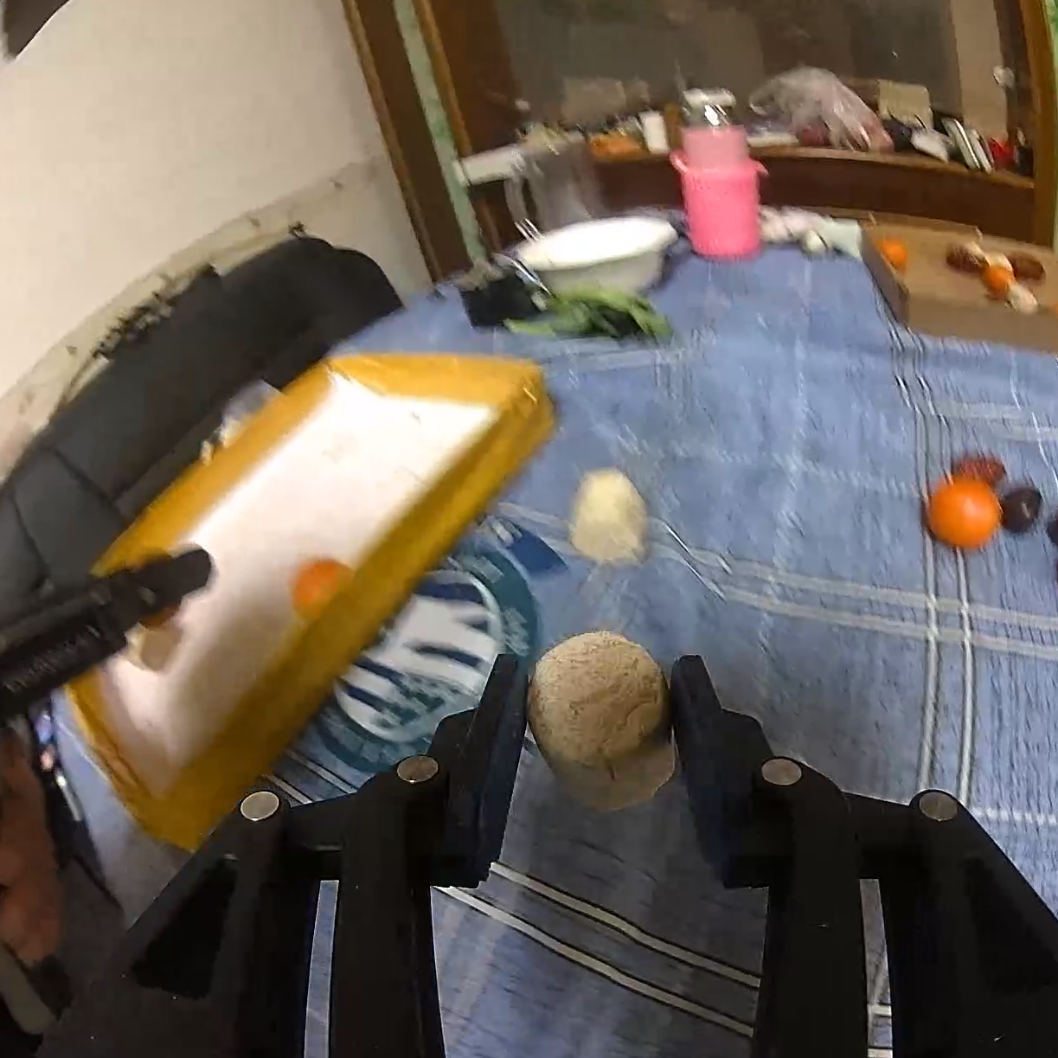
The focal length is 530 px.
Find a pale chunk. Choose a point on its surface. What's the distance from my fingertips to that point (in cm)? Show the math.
Where the fingertips would meet: at (596, 679), depth: about 12.9 cm
Pale chunk: at (608, 518), depth: about 21.7 cm
Ahead = object depth - fingertip depth = 21.7 - 12.9 = 8.8 cm
Right of the fingertips: about 0.6 cm
Down from the fingertips: about -4.2 cm
Straight-line distance = sqrt(ahead^2 + right^2 + down^2) = sqrt(8.8^2 + 0.6^2 + (-4.2)^2) = 9.8 cm
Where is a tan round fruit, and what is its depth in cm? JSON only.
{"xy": [599, 717], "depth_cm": 10.6}
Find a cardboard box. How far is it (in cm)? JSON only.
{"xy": [1022, 319], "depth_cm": 28.0}
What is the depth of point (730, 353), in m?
0.337
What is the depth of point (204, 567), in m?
0.167
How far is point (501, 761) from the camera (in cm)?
8.8
